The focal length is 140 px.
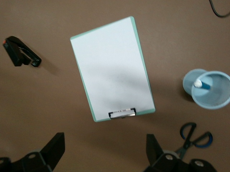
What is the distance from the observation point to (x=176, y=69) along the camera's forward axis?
0.418 metres

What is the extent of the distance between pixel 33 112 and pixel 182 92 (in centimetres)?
56.6

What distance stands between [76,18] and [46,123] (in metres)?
0.416

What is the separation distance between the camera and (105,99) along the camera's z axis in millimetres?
483

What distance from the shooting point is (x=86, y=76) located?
19.00 inches

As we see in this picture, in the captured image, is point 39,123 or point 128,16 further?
point 39,123

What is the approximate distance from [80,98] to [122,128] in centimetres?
18.5

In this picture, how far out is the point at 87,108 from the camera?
50.6cm

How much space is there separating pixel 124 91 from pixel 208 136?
299mm

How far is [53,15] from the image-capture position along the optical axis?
471 mm

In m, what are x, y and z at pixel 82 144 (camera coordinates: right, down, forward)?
(-0.130, 0.225, 0.539)

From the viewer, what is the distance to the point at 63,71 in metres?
0.500

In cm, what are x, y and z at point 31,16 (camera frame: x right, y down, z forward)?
(-29.8, -24.9, 48.9)

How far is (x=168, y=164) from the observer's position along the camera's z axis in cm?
9.7

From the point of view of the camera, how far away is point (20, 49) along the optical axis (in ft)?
1.640

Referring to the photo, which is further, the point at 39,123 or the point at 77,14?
the point at 39,123

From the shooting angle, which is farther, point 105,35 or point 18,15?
point 18,15
